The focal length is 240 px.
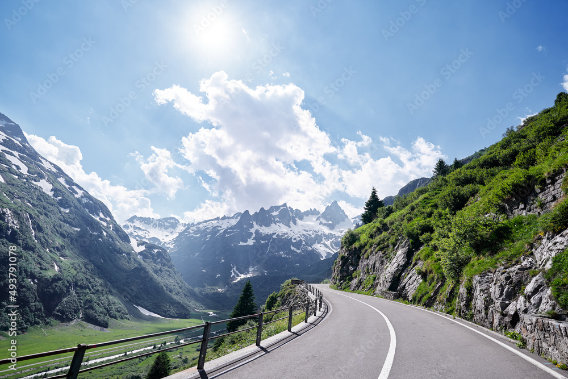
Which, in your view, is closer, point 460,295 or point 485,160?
point 460,295

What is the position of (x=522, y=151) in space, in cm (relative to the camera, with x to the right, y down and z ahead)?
(2049, -322, 2061)

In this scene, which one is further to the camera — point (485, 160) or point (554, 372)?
point (485, 160)

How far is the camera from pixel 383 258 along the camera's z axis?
105 feet

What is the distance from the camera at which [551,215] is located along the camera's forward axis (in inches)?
406

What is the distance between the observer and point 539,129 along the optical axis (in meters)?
21.0

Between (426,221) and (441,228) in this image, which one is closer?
(441,228)

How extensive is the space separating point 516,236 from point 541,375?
872cm

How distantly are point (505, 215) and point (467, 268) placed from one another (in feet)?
14.9

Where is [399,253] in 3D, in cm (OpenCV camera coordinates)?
(1331, 739, 2759)

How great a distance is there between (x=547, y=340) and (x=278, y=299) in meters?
43.8

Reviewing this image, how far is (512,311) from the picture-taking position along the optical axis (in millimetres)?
9289

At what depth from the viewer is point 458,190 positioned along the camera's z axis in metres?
23.5

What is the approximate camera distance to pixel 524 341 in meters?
8.10

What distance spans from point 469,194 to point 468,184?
1194 millimetres

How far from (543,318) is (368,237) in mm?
36298

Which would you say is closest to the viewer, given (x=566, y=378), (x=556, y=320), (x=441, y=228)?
(x=566, y=378)

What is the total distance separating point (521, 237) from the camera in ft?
38.6

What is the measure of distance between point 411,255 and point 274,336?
2027cm

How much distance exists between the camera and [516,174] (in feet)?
49.6

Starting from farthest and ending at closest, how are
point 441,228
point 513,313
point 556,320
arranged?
point 441,228 > point 513,313 > point 556,320

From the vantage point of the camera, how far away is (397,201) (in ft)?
145

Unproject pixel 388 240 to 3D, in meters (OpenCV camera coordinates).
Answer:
(14.95, 7.21, 34.19)
